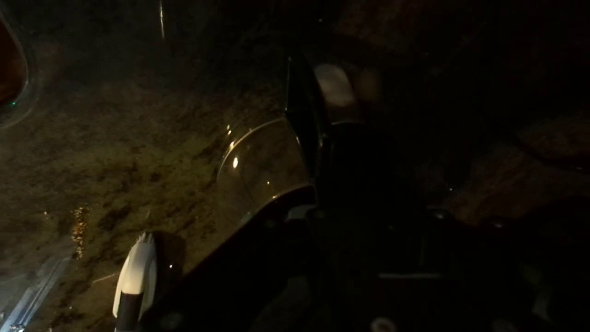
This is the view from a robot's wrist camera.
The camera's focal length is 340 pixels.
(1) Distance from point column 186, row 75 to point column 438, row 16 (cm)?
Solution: Somewhere around 24.6 cm.
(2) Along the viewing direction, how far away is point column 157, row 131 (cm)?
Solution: About 32.3 cm from the camera.
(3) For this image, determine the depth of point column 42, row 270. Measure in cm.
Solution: Estimated at 36.5 cm.
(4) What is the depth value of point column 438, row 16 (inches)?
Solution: Around 12.9 in.
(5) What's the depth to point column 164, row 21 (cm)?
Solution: Somewhere near 28.4 cm.
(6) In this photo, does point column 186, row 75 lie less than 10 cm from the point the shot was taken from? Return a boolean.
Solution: False
